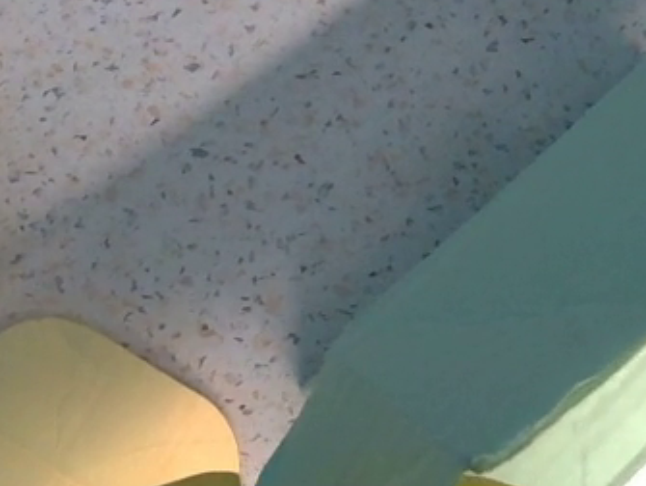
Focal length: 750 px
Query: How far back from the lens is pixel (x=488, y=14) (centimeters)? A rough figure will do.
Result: 24
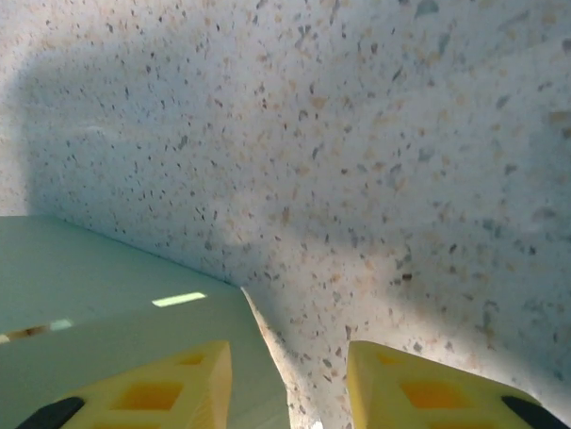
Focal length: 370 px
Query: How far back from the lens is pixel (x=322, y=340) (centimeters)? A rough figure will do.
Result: 12
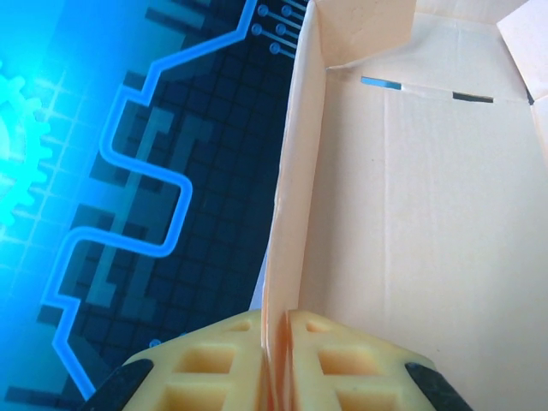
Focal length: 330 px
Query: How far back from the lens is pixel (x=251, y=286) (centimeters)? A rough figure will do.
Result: 54
